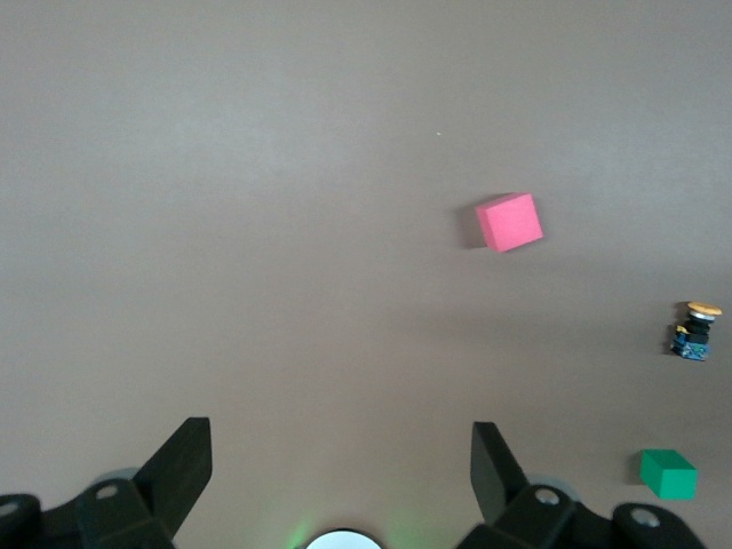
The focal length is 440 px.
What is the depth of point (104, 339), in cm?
66.5
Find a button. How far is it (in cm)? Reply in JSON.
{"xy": [693, 329], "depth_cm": 61.4}
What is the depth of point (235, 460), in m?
0.70
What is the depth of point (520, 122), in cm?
59.2
